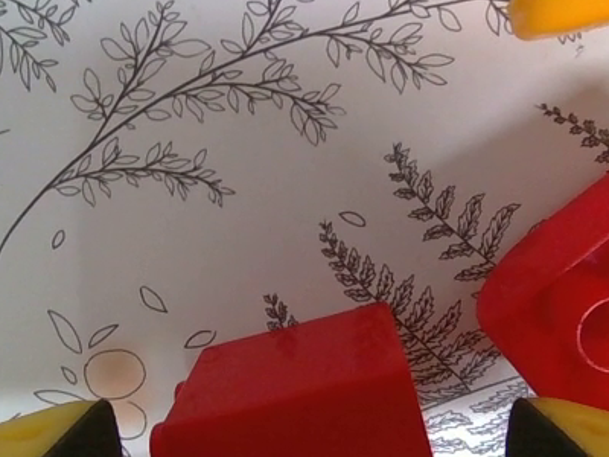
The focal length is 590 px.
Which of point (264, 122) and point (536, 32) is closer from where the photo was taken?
point (536, 32)

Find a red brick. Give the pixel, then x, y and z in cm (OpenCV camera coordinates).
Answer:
(296, 422), at (-0.1, 2.9, 8.9)

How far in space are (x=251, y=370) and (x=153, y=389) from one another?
31mm

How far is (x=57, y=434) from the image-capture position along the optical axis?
79 millimetres

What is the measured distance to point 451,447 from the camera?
4.81 inches

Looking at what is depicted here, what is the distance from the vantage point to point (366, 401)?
0.088 m

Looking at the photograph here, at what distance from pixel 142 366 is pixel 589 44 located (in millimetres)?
106

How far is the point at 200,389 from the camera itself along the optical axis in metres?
0.100

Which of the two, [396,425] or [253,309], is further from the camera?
[253,309]

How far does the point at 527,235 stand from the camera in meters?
0.113

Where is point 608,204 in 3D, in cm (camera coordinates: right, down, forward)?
(5.0, -0.4, 9.8)

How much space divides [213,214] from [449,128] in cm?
4.8

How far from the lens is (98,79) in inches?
4.37

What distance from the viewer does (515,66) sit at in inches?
4.25

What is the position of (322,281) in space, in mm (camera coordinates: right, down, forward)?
(3, 10, 117)

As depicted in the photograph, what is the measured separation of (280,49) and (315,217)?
0.105 ft

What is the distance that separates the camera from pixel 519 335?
0.313ft
